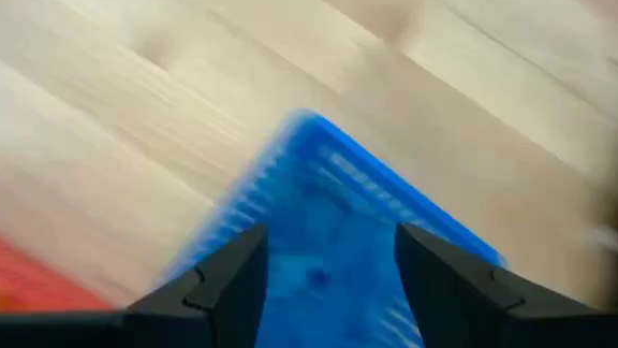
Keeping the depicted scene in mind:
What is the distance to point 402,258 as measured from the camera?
10.2 cm

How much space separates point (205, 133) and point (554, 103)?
219 millimetres

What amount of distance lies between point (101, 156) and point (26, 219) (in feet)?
0.166

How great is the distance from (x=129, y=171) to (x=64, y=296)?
0.071 meters

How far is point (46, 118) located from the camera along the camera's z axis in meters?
0.190

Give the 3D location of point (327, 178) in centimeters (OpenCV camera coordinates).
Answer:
(1.1, 0.3, 20.0)

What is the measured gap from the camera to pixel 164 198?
0.627 feet

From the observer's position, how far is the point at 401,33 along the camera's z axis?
22.0 centimetres

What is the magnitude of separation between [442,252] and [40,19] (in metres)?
0.244

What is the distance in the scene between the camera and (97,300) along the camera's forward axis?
179 millimetres

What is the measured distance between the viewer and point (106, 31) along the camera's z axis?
0.201 meters

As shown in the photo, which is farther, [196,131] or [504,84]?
[504,84]

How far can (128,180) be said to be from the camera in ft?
0.625

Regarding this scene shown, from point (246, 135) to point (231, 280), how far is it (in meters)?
0.142

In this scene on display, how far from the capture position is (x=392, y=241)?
0.202 meters

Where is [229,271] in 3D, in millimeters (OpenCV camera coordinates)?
(-16, 20, 71)

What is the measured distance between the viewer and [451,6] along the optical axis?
22.6cm

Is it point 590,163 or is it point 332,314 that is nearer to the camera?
point 332,314

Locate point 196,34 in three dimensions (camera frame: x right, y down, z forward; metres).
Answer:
(-0.067, -0.082, 0.206)

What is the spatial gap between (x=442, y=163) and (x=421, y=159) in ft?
0.045
